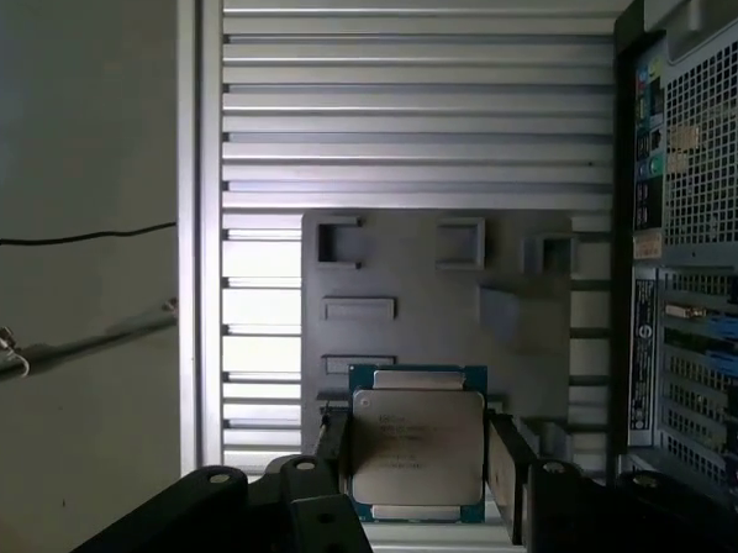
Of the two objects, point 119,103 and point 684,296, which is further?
point 119,103

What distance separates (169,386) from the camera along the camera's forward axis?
1249mm

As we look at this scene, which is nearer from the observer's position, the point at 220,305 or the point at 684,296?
the point at 684,296

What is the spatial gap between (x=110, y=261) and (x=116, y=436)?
17.83 inches

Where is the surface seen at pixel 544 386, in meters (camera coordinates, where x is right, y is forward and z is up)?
(0.143, 0.392, -0.090)

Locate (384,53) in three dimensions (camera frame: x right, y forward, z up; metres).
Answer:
(0.013, 0.395, 0.180)

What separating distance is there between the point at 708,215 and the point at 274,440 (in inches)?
13.98

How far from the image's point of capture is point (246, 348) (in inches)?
16.03

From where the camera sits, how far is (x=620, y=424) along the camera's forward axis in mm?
381

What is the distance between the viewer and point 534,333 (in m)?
0.254

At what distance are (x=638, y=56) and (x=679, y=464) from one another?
303 mm

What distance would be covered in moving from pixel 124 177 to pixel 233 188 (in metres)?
0.986

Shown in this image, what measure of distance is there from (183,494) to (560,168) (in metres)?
0.376

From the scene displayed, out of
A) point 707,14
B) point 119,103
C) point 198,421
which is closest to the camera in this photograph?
point 707,14

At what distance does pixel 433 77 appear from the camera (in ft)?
1.291

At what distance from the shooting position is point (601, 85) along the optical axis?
0.387 metres

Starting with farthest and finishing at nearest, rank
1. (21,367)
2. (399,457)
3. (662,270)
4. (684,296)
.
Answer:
(21,367), (662,270), (684,296), (399,457)

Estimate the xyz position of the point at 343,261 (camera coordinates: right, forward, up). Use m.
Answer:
(-0.020, 0.395, 0.012)

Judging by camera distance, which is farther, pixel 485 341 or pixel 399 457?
pixel 485 341

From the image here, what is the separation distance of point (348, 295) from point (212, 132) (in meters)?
0.173

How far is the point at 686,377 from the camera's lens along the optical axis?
1.098 ft

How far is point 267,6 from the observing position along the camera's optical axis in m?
0.398

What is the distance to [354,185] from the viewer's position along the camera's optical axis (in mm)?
399
